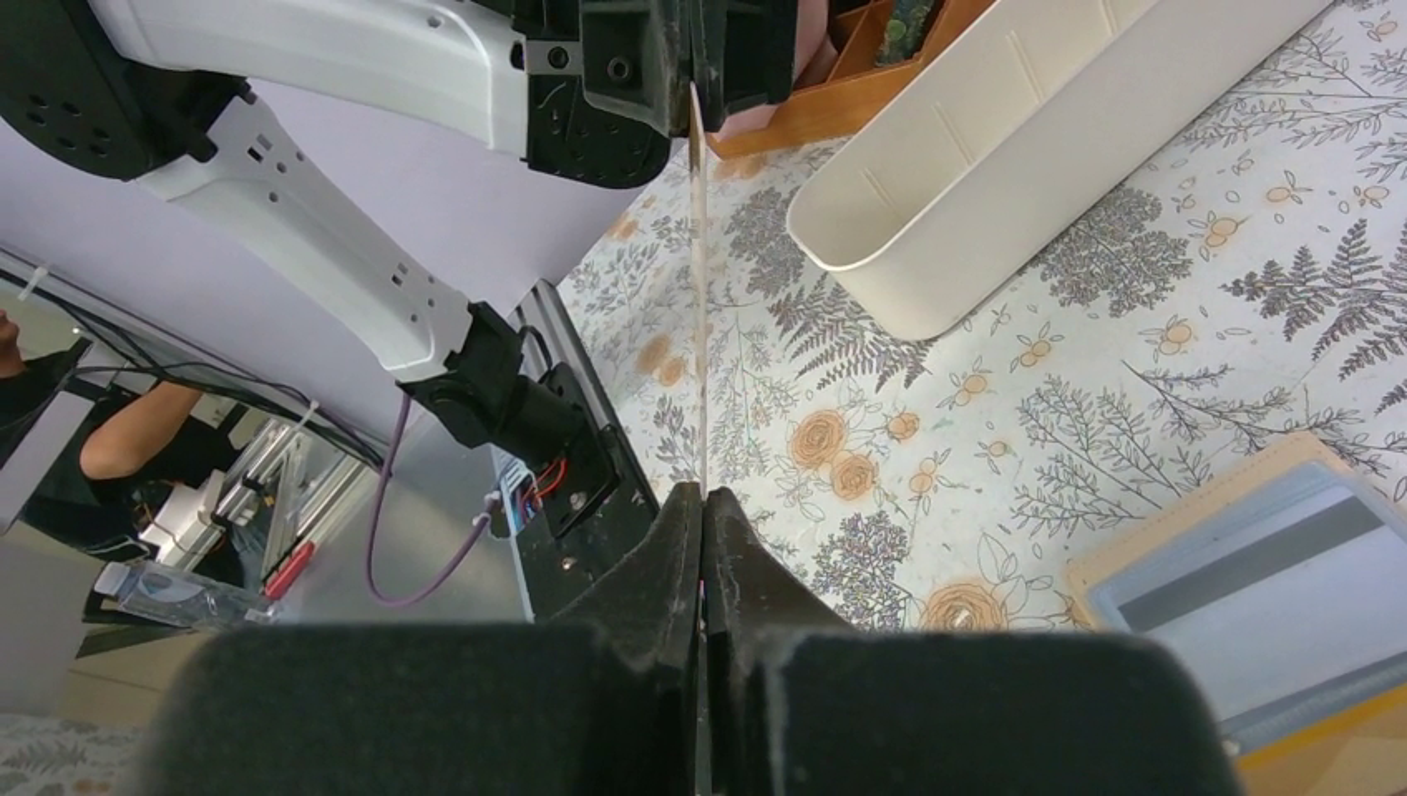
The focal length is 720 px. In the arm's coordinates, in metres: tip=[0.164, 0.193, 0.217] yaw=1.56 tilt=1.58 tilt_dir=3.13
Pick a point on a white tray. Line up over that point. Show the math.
White tray: at (1072, 82)
Going straight down, the gripper lands at: (1072, 728)
Gap right in the picture: about 0.110 m
Gap up in the picture: about 0.248 m
Picture right, in the arm's axes = (cos(yaw), sin(yaw)) = (cos(1.56), sin(1.56)) = (0.011, 1.000)
Picture up, in the arm's axes = (-sin(yaw), cos(yaw)) = (-1.000, 0.011)
Move = gap right * picture right + gap up * picture up = 0.110 * (0.011, 1.000) + 0.248 * (-1.000, 0.011) = (-0.247, 0.113) m
Target = tip + move = (0.164, 0.193) + (-0.247, 0.113) = (-0.083, 0.306) m
Distance to move = sqrt((-0.247)^2 + 0.113^2) = 0.272 m
Lined up already (within 0.02 m)? 0.272 >= 0.02, so no
